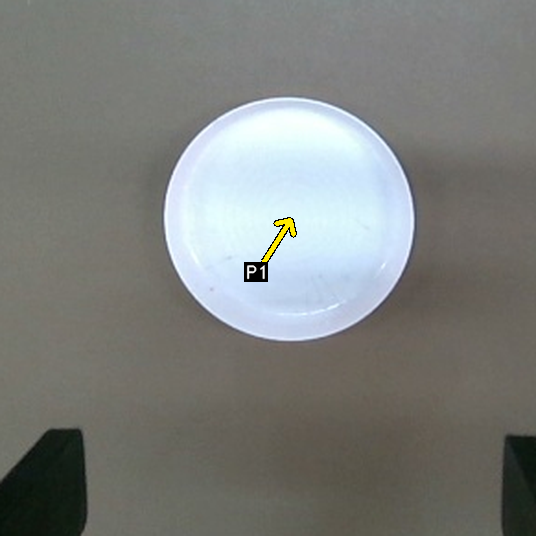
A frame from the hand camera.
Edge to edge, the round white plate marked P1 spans nineteen centimetres.
